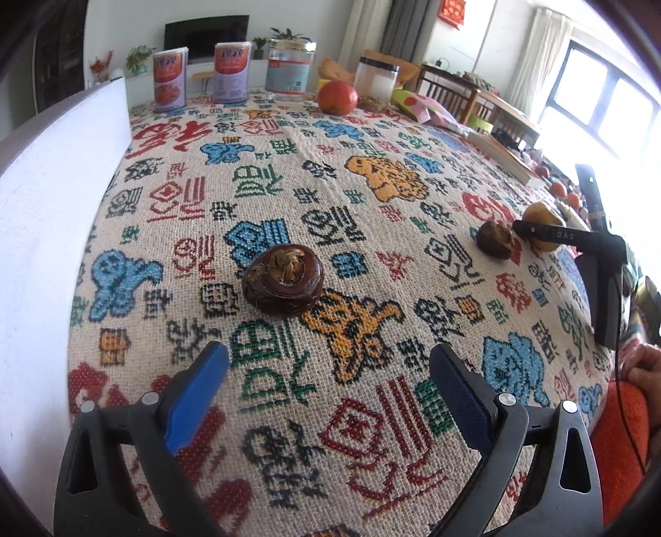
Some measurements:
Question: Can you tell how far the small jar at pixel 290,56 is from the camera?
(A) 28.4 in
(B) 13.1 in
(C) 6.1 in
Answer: B

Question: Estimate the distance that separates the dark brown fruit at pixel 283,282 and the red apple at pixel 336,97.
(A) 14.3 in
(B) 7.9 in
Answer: A

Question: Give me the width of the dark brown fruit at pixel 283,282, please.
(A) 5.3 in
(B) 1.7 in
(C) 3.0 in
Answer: B

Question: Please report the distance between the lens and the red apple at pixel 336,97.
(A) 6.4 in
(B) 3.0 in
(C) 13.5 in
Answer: C

